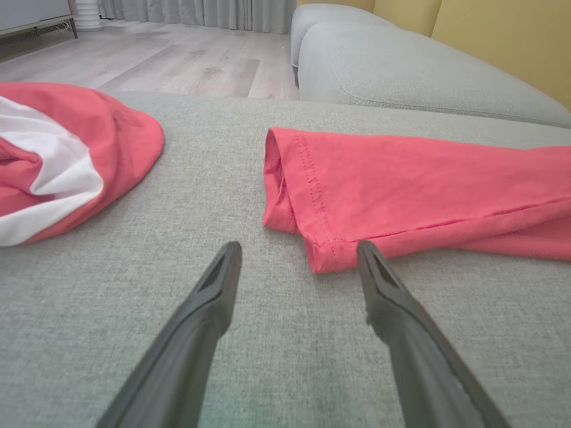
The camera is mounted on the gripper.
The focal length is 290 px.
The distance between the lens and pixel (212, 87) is 157 centimeters.
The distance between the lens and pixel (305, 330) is 13 centimeters.
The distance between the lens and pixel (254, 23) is 313 centimeters.
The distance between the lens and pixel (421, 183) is 17 centimeters.
